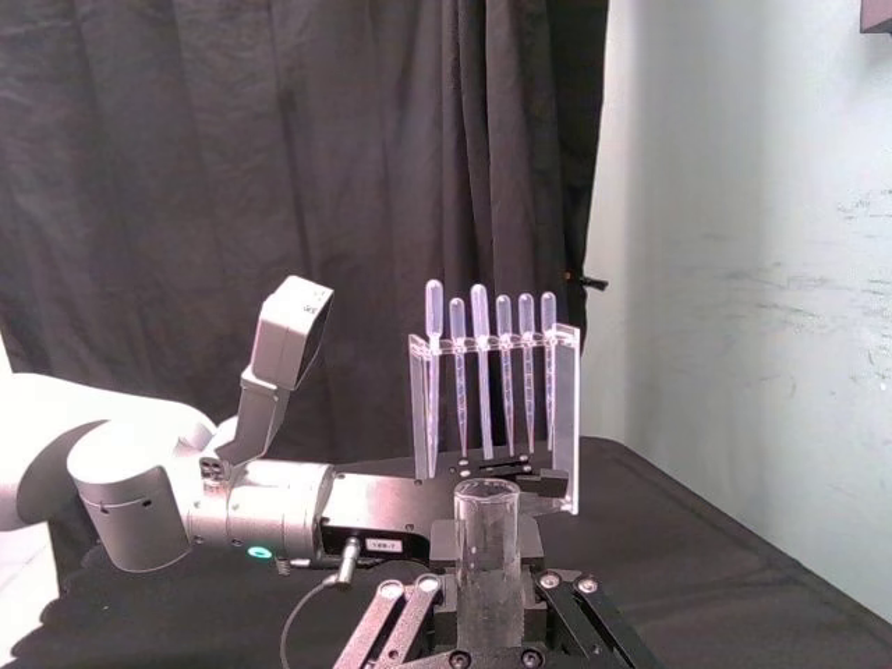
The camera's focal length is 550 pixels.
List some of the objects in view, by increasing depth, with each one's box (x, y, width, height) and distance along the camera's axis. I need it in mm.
- plastic pipette: [425, 280, 18, 198], 486 mm
- clear acrylic pipette rack: [408, 280, 172, 234], 488 mm
- plastic pipette: [471, 284, 22, 176], 511 mm
- black curtain: [0, 0, 606, 461], 1122 mm

